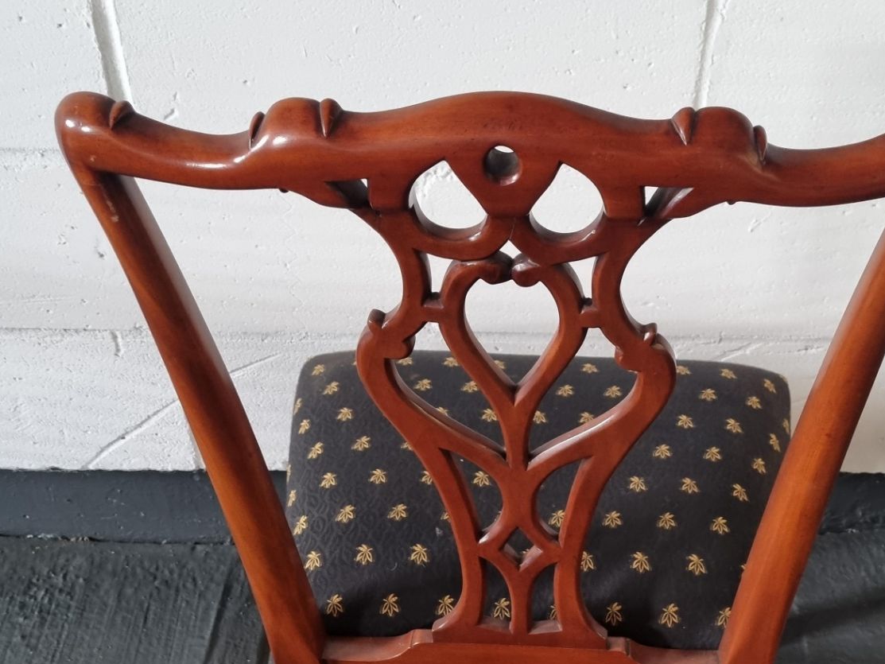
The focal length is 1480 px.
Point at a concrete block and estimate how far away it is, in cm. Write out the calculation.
Location: (398, 31)
Opposite edges: (124, 31), (696, 31)
Apparent size = 696 − 124 = 572 px
Real size ≈ 40.0 cm
Depth = focal length × real size ÷ apparent size = 1480 × 40.0 ÷ 572 = 103.5 cm
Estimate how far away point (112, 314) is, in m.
1.218
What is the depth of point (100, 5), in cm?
103.1
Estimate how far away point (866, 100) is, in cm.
107.4
